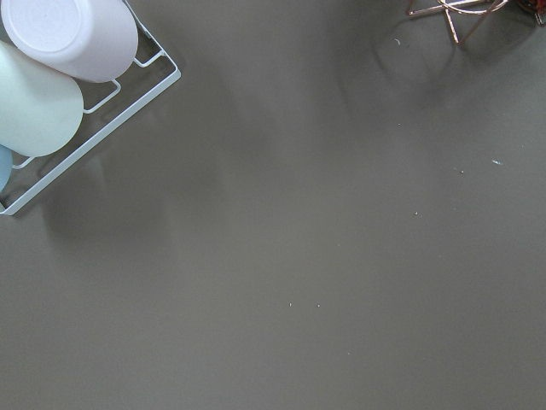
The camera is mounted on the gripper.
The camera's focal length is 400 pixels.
Pixel (248, 118): less than 300 mm from camera?
=> No.
Pixel (483, 131): less than 200 mm from camera?
=> No.
Pixel (509, 202): less than 800 mm from camera?
=> Yes.
Pixel (14, 141): less than 200 mm from camera?
=> No.
Pixel (486, 306): less than 500 mm from camera?
=> Yes.
Pixel (363, 156): less than 500 mm from camera?
=> Yes.
Say the depth of pixel (78, 61).
=> 282 mm.
What is the Euclidean distance between pixel (248, 118) and pixel (509, 202)?
=> 270 mm.
